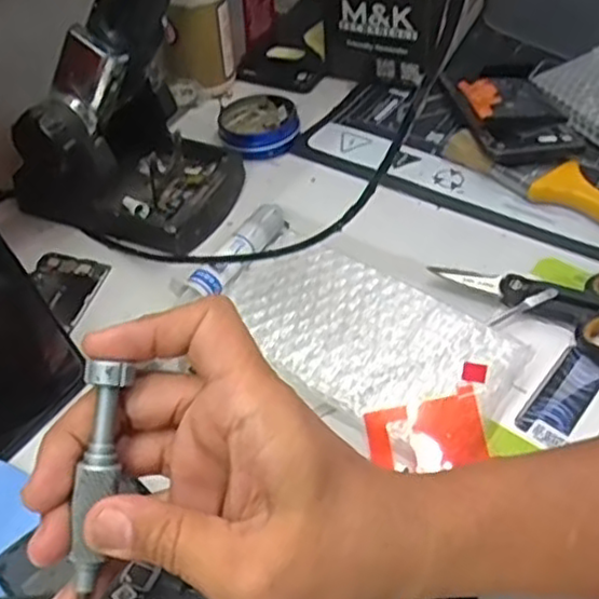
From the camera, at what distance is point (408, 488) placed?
27.5 cm

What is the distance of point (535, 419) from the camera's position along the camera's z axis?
1.278ft

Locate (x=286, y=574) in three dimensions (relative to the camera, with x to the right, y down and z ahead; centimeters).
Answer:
(-0.4, 8.8, 23.5)

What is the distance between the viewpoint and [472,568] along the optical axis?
272 millimetres

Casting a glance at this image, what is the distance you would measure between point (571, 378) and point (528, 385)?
2.6cm

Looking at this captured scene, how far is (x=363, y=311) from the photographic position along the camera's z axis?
422mm

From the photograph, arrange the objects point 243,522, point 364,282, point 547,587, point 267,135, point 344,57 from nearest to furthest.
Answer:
1. point 243,522
2. point 547,587
3. point 364,282
4. point 267,135
5. point 344,57

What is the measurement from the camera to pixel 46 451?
10.42 inches

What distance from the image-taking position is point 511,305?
441 mm

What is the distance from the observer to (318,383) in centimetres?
39.8

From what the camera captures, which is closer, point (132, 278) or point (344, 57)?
point (132, 278)

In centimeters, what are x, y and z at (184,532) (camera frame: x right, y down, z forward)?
(-3.9, 8.0, 25.2)

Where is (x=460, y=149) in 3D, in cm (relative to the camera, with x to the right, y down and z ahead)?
(12.0, -11.2, 54.7)

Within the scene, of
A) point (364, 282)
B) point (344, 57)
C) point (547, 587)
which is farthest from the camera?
point (344, 57)

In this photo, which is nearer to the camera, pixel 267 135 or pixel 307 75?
pixel 267 135

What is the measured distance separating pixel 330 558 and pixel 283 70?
50.2 cm

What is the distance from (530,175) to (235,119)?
0.237 meters

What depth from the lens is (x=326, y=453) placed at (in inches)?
10.02

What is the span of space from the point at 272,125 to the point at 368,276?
0.686 feet

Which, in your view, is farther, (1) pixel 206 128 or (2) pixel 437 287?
(1) pixel 206 128

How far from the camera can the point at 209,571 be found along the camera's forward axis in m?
0.240

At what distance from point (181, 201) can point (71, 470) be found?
275 mm

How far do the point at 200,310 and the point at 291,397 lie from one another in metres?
0.048
